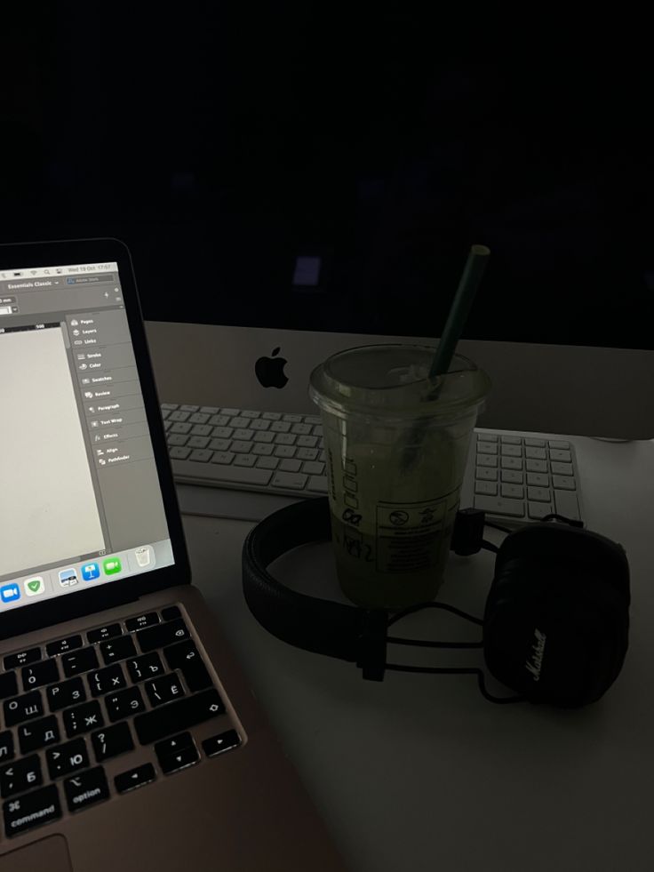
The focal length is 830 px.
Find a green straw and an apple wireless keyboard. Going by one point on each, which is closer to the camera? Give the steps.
Green straw: at (459, 309), depth ~ 39.6 cm
Apple wireless keyboard: at (303, 474), depth ~ 57.7 cm
Depths: 39.6 < 57.7
Closer to the camera: green straw
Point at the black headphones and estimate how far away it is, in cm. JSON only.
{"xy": [520, 617], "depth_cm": 39.6}
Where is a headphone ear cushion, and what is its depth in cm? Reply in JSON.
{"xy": [558, 618], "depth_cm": 38.8}
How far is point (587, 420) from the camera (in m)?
0.553
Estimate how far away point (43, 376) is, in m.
0.429
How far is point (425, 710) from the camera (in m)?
0.411
